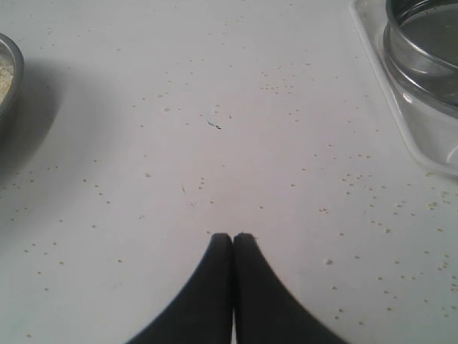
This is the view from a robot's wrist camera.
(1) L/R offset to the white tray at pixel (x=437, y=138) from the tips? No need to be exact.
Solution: 0.16 m to the right
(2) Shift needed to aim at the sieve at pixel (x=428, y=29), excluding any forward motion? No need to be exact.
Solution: 0.20 m to the right and 0.06 m up
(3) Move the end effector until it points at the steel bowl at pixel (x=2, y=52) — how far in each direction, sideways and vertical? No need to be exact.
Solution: 0.22 m to the left and 0.04 m up
